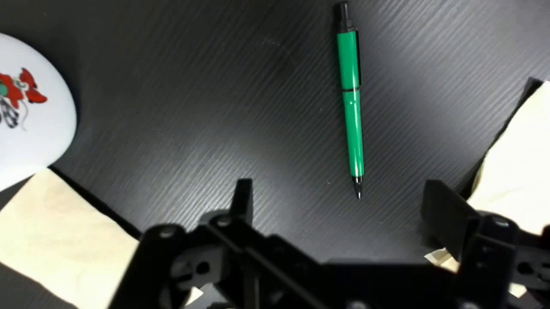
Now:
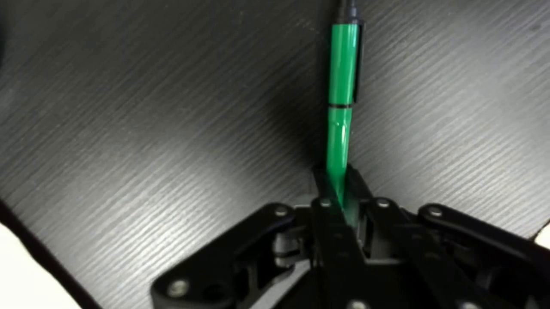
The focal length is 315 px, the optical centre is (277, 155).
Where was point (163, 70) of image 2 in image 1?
[181, 94]
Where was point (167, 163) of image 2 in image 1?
[198, 155]
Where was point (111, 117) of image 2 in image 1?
[155, 132]
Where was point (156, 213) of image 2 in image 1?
[198, 191]
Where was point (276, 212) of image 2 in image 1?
on the gripper
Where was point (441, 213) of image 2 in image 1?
on the gripper
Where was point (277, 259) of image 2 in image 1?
on the gripper
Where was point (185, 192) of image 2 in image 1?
[214, 172]
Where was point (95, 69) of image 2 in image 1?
[137, 103]
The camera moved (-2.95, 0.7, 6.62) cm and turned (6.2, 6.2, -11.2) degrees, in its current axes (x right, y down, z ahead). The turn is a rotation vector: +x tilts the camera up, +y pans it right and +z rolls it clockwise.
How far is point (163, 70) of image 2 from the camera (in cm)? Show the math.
Match in image 1: (181, 94)
Lens distortion: small
Without the rotation = (181, 94) rotated by (-6.2, -6.2, 11.2) degrees = (156, 106)
Disparity in y = 106 - 70 = 36 px
Pixels from centre = 106 - 155 = -49 px
Depth = (focal length * move down - pixels from centre * move ahead) / disparity = (315 * 0.7 - (-49) * 6.62) / 36 = (220.5 - (-324.38)) / 36 = 544.88 / 36 = 15.1 cm
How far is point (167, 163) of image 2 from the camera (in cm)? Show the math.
Match in image 1: (198, 155)
Lens distortion: small
Without the rotation = (198, 155) rotated by (-6.2, -6.2, 11.2) degrees = (159, 170)
Disparity in x = 159 - 167 = -8 px, too small to triangulate
Depth by eye ≈ 16.6 cm
